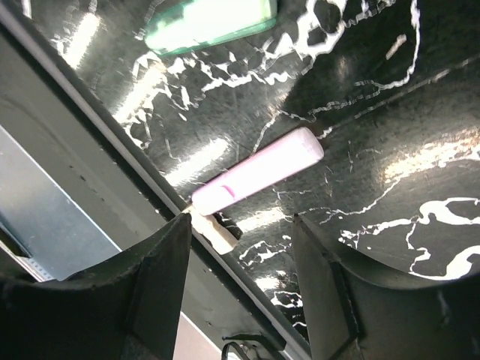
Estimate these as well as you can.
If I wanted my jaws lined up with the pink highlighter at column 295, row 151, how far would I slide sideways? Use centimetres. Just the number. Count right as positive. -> 3.4
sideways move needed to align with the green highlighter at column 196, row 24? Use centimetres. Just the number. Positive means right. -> -2.3
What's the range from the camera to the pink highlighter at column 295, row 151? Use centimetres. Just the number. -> 17.6
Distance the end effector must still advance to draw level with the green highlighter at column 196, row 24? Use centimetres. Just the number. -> 8.7
